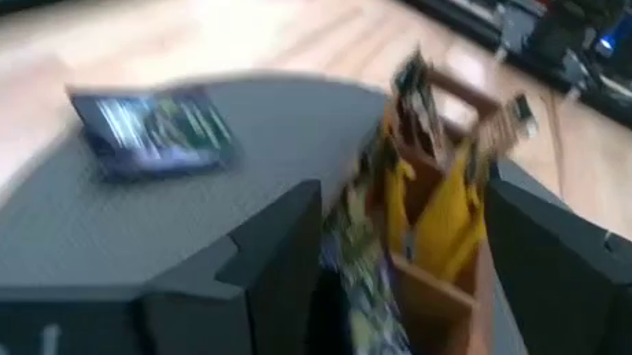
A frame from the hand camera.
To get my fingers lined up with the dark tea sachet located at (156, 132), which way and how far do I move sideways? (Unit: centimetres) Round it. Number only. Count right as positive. -12
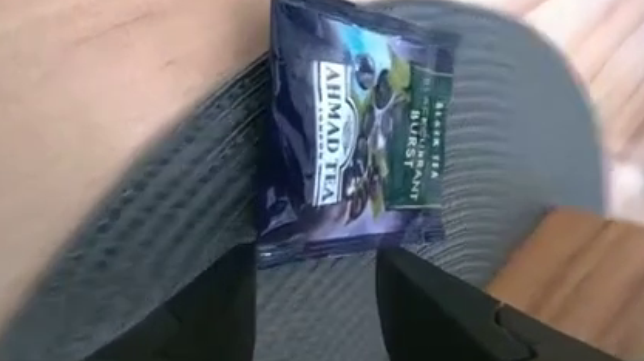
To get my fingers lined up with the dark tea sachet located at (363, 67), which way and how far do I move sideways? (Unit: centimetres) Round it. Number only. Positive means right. 1
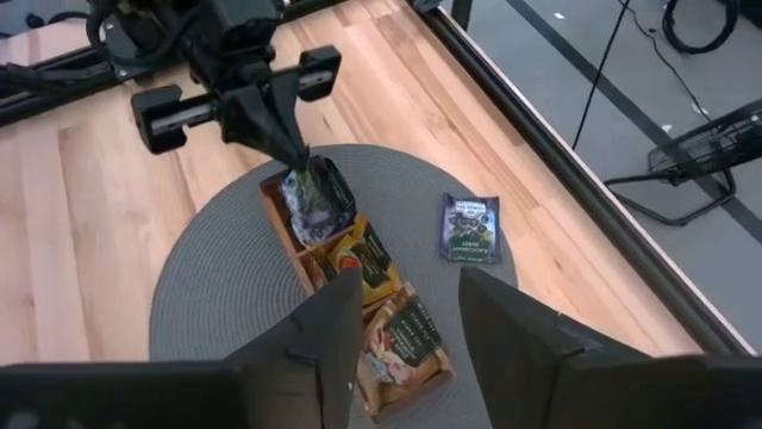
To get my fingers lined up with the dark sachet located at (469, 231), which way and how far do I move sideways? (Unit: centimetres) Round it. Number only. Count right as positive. 9
